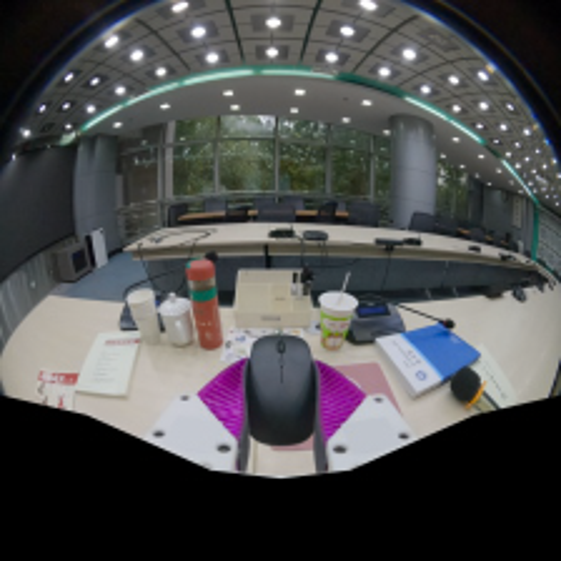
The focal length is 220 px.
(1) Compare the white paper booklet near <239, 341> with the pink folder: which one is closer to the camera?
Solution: The pink folder
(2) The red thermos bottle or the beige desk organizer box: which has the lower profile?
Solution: The beige desk organizer box
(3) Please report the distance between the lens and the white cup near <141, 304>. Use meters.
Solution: Around 0.464 meters
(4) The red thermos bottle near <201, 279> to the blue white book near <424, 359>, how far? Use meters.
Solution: Around 0.568 meters
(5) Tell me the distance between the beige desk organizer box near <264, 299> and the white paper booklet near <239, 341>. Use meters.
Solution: Around 0.150 meters
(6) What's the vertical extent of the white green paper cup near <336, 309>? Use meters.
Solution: Around 0.137 meters
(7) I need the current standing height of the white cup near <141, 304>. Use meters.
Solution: Around 0.142 meters
